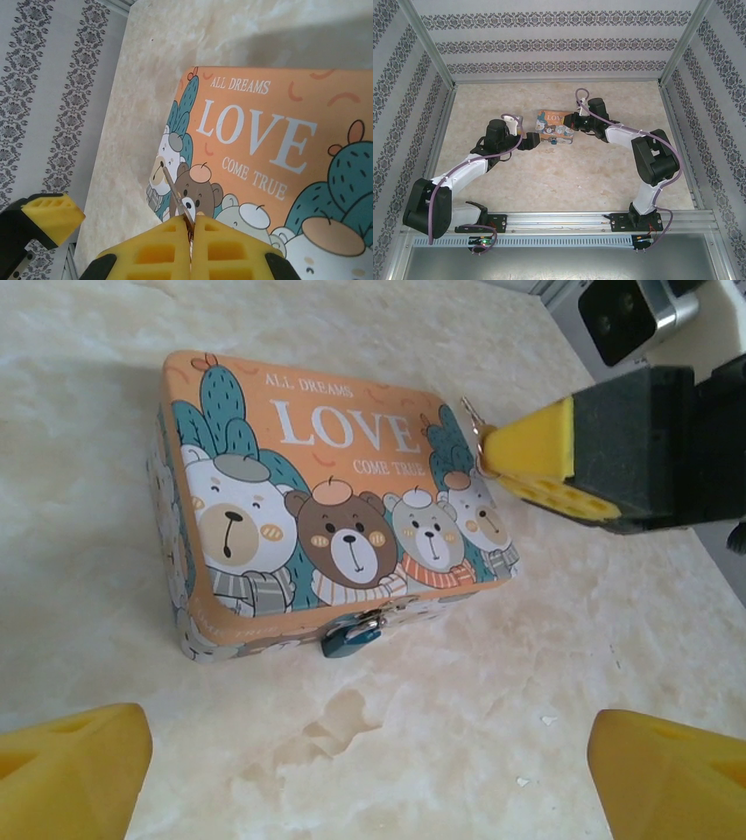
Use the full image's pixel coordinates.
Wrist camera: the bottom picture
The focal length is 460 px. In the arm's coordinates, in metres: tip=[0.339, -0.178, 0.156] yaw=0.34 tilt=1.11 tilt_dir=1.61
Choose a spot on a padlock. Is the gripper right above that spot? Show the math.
Padlock: at (351, 633)
Spot straight below the gripper: (202, 794)
Error right in the picture ~ 0.052 m
Error up in the picture ~ 0.074 m
Picture right, in the arm's axes = (cos(yaw), sin(yaw)) = (cos(0.34), sin(0.34)) = (0.943, 0.333)
Picture up, in the arm's axes = (-sin(yaw), cos(yaw)) = (-0.333, 0.943)
Move = error right * picture right + error up * picture up = 0.052 * (0.943, 0.333) + 0.074 * (-0.333, 0.943) = (0.024, 0.087) m
Target = tip + move = (0.339, -0.178) + (0.024, 0.087) = (0.363, -0.091) m
Length of the move = sqrt(0.024**2 + 0.087**2) = 0.090 m
Lined up (within 0.02 m)? 0.090 >= 0.02, so no
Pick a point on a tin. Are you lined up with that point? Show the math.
Tin: at (339, 478)
Spot straight below the gripper: (202, 794)
Error right in the picture ~ 0.020 m
Error up in the picture ~ 0.130 m
Picture right, in the arm's axes = (cos(yaw), sin(yaw)) = (cos(0.34), sin(0.34)) = (0.943, 0.333)
Picture up, in the arm's axes = (-sin(yaw), cos(yaw)) = (-0.333, 0.943)
Move = error right * picture right + error up * picture up = 0.020 * (0.943, 0.333) + 0.130 * (-0.333, 0.943) = (-0.024, 0.129) m
Target = tip + move = (0.339, -0.178) + (-0.024, 0.129) = (0.315, -0.049) m
Length of the move = sqrt((-0.024)**2 + 0.129**2) = 0.131 m
Lined up (within 0.02 m)? 0.131 >= 0.02, so no
